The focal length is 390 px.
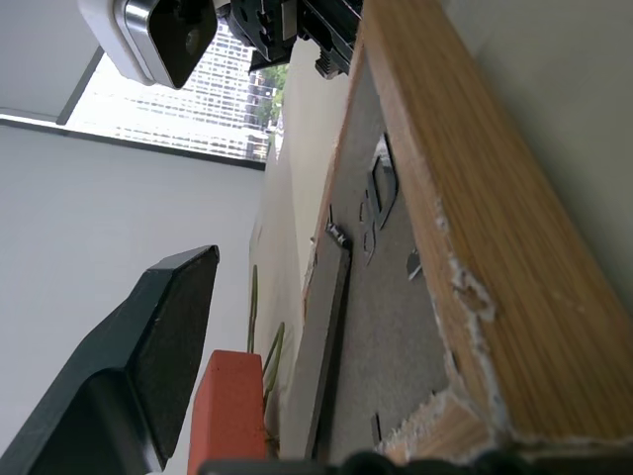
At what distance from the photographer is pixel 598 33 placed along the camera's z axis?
0.269 ft

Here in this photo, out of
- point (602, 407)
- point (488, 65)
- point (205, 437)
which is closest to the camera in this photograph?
point (602, 407)

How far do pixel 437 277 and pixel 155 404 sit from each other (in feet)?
0.17

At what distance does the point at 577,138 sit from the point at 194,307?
0.09 meters

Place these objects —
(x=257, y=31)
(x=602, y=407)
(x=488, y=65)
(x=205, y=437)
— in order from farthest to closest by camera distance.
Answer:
(x=205, y=437) > (x=257, y=31) > (x=488, y=65) > (x=602, y=407)

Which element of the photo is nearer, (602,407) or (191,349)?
(602,407)

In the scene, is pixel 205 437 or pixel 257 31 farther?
pixel 205 437

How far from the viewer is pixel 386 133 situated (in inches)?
3.61

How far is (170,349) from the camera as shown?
72 mm

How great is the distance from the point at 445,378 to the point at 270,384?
322 millimetres

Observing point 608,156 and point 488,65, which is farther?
point 488,65

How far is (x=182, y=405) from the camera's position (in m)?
0.08

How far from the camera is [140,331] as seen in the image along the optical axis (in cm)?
6.5

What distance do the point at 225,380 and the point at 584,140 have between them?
0.35 metres

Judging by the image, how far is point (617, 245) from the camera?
0.241 feet

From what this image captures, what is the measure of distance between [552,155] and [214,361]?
1.145ft

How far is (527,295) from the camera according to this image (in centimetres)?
6.2

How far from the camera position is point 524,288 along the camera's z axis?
63 millimetres

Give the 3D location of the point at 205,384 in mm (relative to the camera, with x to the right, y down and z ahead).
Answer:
(-103, 134, 371)

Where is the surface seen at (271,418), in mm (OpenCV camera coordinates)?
(-39, 153, 343)

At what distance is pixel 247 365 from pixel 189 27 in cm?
30.4

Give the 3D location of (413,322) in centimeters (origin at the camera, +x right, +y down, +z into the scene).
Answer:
(1.8, 1.5, 7.5)

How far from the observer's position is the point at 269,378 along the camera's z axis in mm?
371
